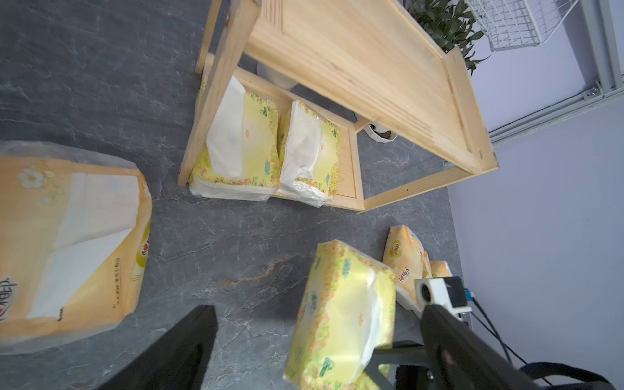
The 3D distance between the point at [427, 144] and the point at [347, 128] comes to 27 centimeters.
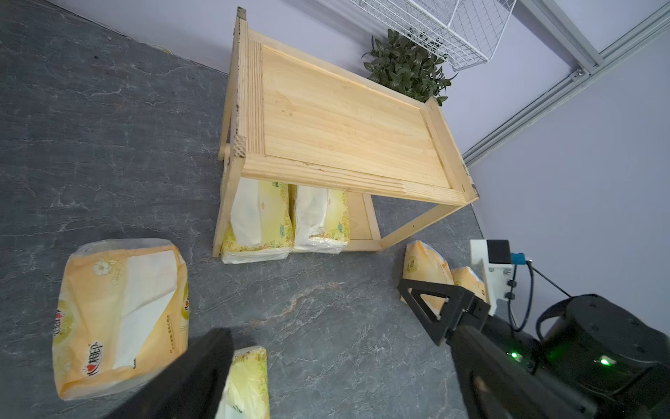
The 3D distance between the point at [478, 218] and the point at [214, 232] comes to 82 centimeters.
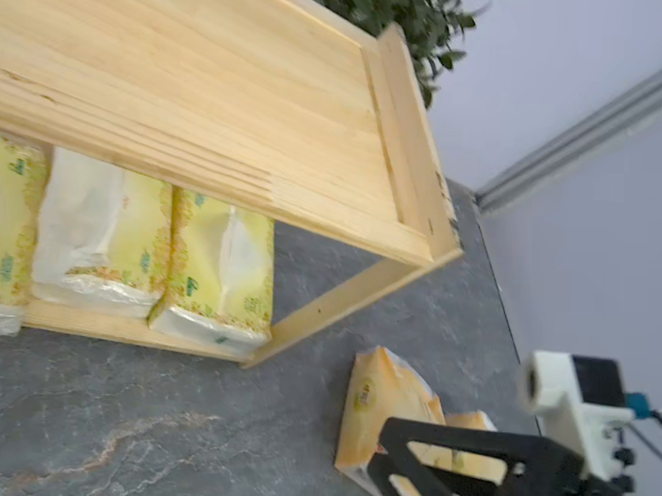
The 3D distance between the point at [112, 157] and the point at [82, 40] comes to 6 centimeters.
